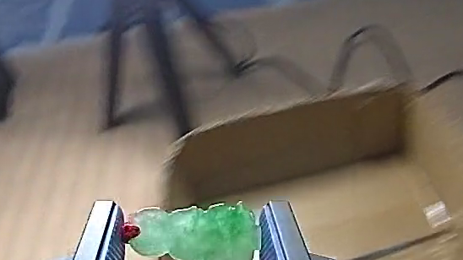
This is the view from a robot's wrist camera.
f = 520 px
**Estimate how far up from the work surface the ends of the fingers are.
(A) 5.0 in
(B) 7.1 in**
B

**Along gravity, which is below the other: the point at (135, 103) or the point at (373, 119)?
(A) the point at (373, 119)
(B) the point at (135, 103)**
B

